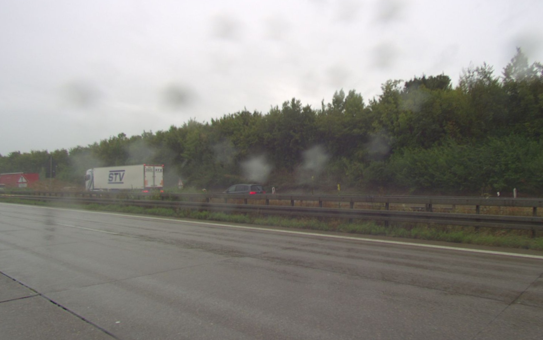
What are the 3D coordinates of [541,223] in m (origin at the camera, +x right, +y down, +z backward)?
(6.29, 1.22, -8.61)

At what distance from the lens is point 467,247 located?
30.2 feet

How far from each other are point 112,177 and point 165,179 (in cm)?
967

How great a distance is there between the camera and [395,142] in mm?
40098

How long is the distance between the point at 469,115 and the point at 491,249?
31476mm

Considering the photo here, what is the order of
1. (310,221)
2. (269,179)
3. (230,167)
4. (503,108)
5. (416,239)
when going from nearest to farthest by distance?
1. (416,239)
2. (310,221)
3. (503,108)
4. (269,179)
5. (230,167)

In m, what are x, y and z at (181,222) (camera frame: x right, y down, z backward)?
(-3.74, 2.14, -16.30)

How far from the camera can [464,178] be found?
32802mm

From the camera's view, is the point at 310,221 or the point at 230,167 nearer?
the point at 310,221

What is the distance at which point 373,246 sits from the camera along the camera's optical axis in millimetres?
11445

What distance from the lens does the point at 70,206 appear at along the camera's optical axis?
93.3ft

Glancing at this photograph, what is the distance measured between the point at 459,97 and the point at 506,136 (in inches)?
223

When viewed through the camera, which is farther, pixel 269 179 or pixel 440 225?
pixel 269 179

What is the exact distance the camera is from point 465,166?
32980mm

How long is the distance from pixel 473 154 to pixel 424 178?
15.3 feet

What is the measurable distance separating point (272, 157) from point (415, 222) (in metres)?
43.2

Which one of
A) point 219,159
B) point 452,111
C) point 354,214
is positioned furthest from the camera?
point 219,159

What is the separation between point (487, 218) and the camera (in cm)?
943

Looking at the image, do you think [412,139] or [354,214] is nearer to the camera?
[354,214]

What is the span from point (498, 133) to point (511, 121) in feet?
5.06

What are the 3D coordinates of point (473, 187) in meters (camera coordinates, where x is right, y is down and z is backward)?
(17.53, 1.50, -32.39)

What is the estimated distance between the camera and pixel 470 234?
9.63 m

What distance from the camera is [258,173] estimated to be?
5405 cm
